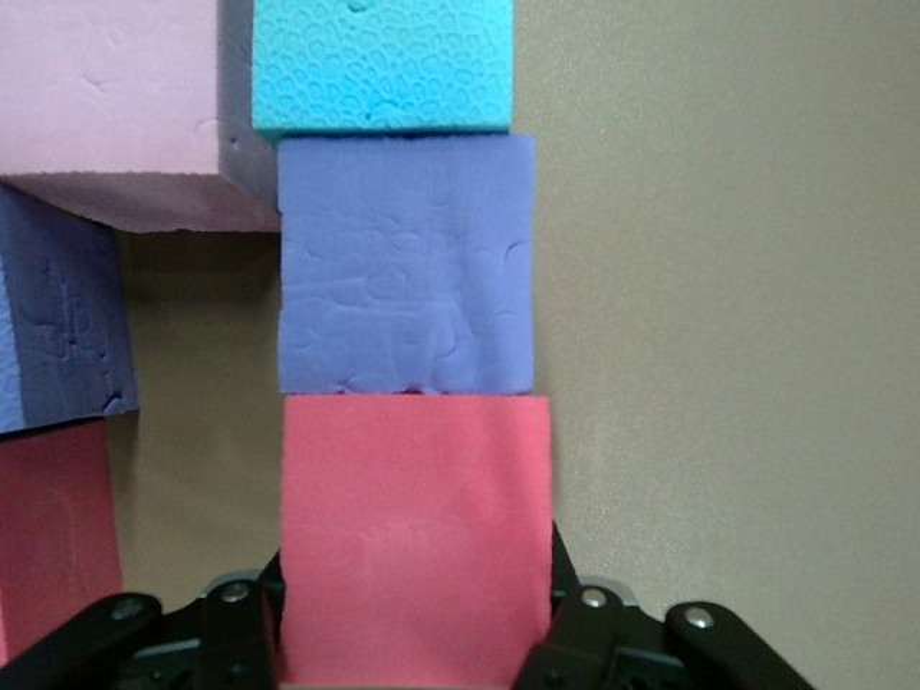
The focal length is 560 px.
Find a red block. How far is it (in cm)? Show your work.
Position in the image: (417, 506)
Endpoints: (282, 541), (549, 541)
Size in the image = 549 - 282 = 267 px
True size ≈ 5.8 cm
Depth = focal length * true size / size in the image = 560 * 5.8 / 267 = 12.2 cm
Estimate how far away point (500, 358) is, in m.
0.124
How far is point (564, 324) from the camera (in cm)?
18.4
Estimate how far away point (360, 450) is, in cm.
12.2
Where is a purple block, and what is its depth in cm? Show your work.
Position in the image: (407, 230)
Endpoints: (406, 138), (406, 390)
Size in the image = 390 - 138 = 252 px
True size ≈ 5.6 cm
Depth = focal length * true size / size in the image = 560 * 5.6 / 252 = 12.4 cm
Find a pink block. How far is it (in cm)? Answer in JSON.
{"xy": [125, 128], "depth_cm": 12.6}
